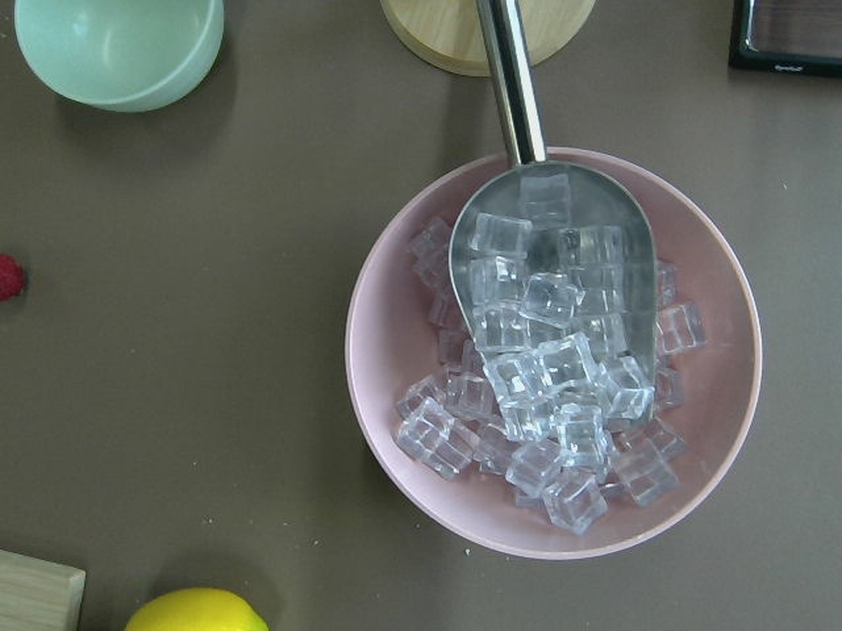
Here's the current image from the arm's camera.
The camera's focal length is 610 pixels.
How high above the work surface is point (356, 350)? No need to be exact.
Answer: approx. 9 cm
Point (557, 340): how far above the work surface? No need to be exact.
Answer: approx. 9 cm
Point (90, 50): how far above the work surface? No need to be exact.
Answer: approx. 2 cm
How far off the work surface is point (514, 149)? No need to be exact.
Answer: approx. 12 cm
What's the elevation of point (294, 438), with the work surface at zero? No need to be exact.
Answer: approx. 0 cm
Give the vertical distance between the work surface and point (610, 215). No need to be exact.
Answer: approx. 9 cm
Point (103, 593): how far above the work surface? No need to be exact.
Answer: approx. 0 cm
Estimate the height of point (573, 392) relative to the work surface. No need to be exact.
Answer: approx. 9 cm
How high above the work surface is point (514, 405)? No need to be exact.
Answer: approx. 9 cm
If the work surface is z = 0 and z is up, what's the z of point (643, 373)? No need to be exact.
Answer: approx. 9 cm
